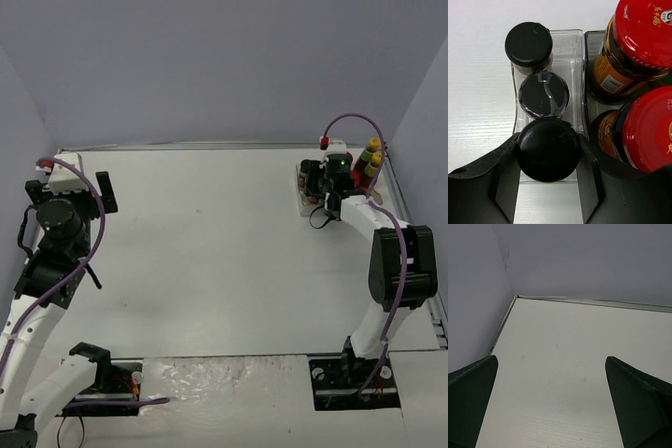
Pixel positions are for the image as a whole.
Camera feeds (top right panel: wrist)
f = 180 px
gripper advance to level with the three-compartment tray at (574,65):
14 cm.
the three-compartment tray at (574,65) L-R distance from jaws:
Right by 4 cm.
